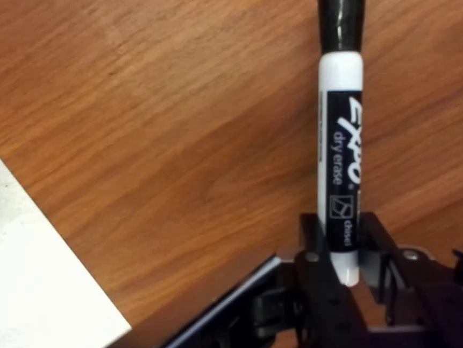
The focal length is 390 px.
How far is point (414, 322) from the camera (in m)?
0.099
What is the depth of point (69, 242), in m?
0.215
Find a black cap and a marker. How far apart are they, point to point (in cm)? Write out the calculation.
Black cap: pixel (342, 24), depth ≈ 13.8 cm
Marker: pixel (340, 143), depth ≈ 14.6 cm
Gap across the image ≈ 4.0 cm
Depth gap = 14.6 − 13.8 = 0.8 cm
Straight-line distance = √(gap across the image² + depth gap²) = √(4.0² + 0.8²) = 4.1 cm
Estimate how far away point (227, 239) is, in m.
0.214
